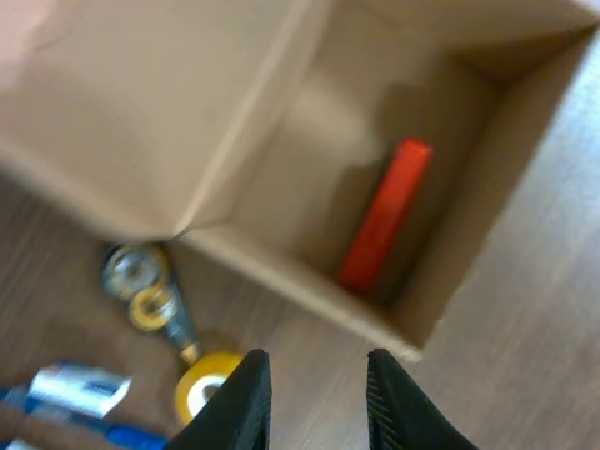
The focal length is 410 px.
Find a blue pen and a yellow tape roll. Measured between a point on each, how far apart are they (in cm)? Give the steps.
Blue pen: at (10, 395), depth ~ 28.8 cm
Yellow tape roll: at (210, 373), depth ~ 28.0 cm
Offset in the image plane ~ 14.7 cm
Depth offset = 28.8 - 28.0 = 0.8 cm
Straight-line distance = sqrt(offset in the image plane**2 + depth offset**2) = sqrt(14.7**2 + 0.8**2) = 14.7 cm
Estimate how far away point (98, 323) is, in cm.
29.4
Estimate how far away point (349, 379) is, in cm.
30.2
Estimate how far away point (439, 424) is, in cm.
6.1
